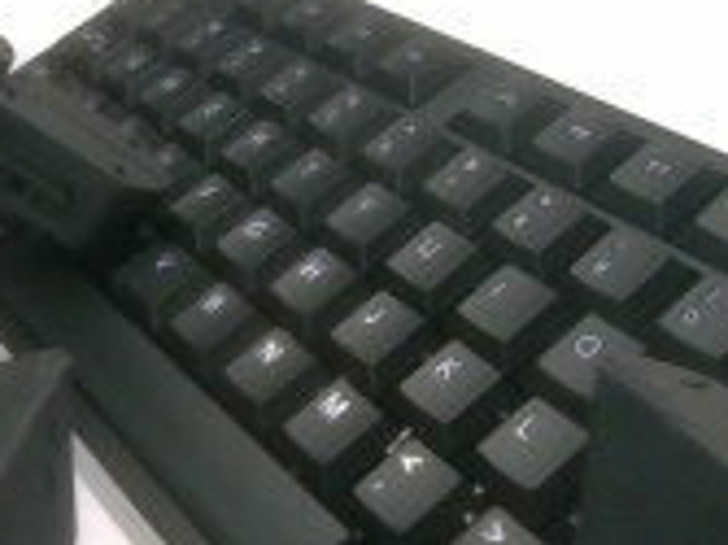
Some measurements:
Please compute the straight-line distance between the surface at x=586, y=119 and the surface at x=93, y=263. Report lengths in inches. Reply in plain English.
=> The real-world distance between the surface at x=586, y=119 and the surface at x=93, y=263 is approximately 4.3 inches.
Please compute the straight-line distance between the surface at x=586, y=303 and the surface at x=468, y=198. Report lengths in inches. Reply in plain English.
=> The real-world distance between the surface at x=586, y=303 and the surface at x=468, y=198 is approximately 1.3 inches.
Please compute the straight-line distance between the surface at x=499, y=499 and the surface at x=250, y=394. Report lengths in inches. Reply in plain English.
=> The real-world distance between the surface at x=499, y=499 and the surface at x=250, y=394 is approximately 1.9 inches.
